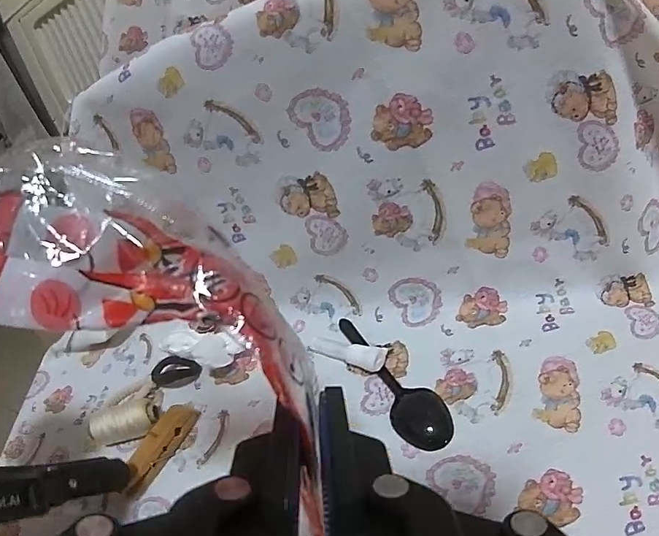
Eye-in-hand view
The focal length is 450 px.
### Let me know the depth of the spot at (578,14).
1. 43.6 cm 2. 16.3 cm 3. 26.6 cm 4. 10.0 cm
2

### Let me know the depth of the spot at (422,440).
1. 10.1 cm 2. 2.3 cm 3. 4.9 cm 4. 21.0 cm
4

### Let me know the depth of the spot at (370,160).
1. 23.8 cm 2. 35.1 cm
1

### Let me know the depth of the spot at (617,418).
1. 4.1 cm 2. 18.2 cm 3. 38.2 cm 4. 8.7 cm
2

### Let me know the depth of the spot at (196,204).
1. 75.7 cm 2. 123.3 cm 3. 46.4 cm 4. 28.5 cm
4

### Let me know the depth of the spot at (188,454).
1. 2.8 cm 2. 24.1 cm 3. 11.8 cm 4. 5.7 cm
2

